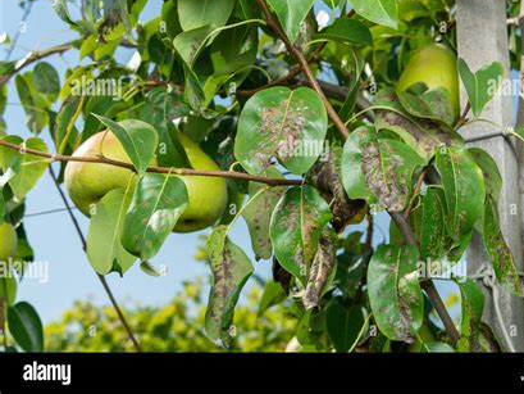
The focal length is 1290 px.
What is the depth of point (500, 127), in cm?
99.9
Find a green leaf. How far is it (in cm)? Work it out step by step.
Location: (224, 281)
Endpoints: (218, 338), (226, 226)
Span in pixels = sqrt((226 - 218)**2 + (338 - 226)**2) = 112 px
True span ~ 8.0 cm
Distance = focal length * true span / span in pixels = 1290 * 8.0 / 112 = 92.1 cm
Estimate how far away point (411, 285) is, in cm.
88.2
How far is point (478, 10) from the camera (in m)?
1.054
